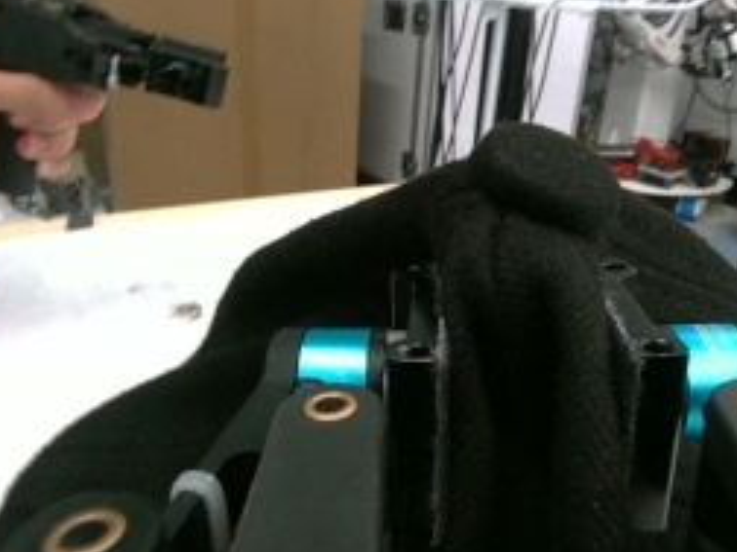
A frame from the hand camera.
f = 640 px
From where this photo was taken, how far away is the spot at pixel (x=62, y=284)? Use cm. 46.0
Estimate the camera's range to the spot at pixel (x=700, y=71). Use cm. 261.6
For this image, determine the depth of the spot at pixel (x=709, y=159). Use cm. 283.8
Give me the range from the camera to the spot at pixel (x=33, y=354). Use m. 0.378
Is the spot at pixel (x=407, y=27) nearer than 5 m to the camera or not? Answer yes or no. Yes
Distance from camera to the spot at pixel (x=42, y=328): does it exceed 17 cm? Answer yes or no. Yes
